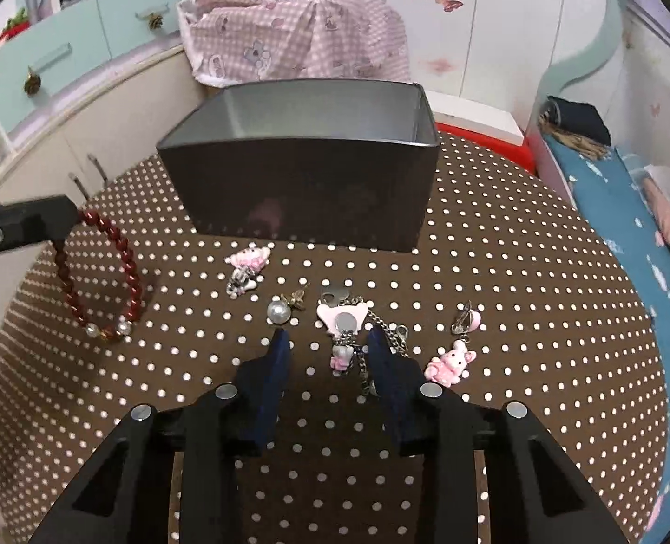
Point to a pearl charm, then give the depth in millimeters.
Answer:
(279,311), 132 millimeters

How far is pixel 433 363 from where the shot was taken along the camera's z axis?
0.119 metres

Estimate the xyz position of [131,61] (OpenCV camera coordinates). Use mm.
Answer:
(-609, -639, 521)

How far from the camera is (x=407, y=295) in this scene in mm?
145

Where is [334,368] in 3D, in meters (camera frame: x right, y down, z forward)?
(0.000, 0.043, 0.122)

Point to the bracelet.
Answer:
(129,271)

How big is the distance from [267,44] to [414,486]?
32.80 inches

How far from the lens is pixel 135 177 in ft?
0.747

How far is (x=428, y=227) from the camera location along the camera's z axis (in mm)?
172

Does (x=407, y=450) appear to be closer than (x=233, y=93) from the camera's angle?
Yes

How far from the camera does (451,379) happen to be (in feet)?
0.375

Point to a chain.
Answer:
[345, 320]

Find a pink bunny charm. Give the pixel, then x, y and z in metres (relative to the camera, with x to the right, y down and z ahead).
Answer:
(451, 363), at (0.052, 0.041, 0.116)

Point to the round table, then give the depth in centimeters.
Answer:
[541,312], 13.4 centimeters

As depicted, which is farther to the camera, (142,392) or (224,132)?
(224,132)

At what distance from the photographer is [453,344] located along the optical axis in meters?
0.128

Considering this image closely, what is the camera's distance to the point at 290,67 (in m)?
0.575

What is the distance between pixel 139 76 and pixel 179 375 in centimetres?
82.7

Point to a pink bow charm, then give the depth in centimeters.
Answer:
[250, 257], 15.5 centimeters

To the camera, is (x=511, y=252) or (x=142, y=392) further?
(x=511, y=252)

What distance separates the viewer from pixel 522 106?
40.09 inches

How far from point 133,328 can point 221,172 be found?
0.103 meters

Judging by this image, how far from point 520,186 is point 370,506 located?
0.247m
